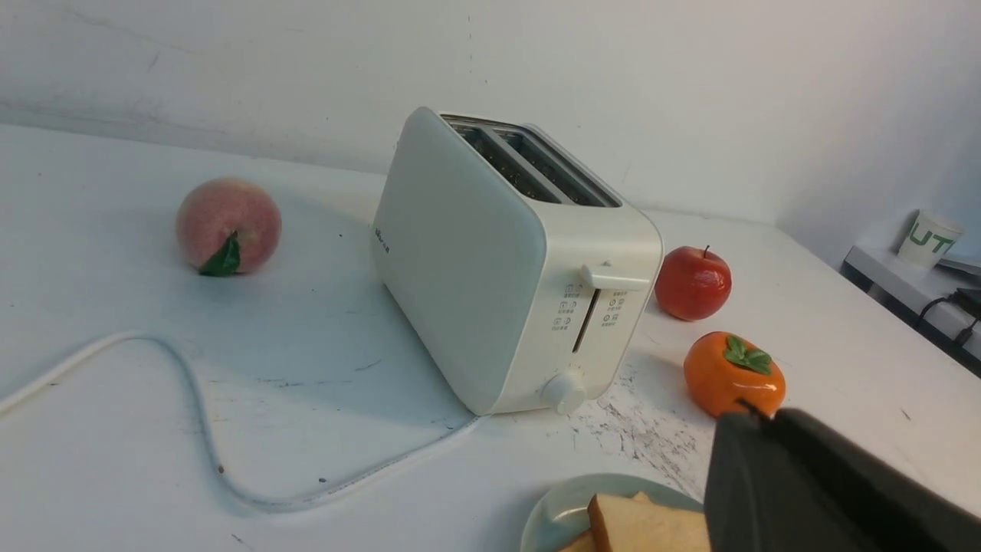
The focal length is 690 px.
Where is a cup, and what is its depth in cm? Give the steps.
Pixel: (929, 238)
Edge pixels: (917, 265), (941, 219)
Span in pixels = √((941 − 917)² + (265 − 219)²) = 52 px
Actual span ≈ 8.5 cm
Distance = focal length × actual span ÷ span in pixels = 690 × 8.5 ÷ 52 = 112.8 cm
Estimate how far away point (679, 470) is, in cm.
50.9
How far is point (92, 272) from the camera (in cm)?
47.8
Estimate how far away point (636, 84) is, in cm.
89.8
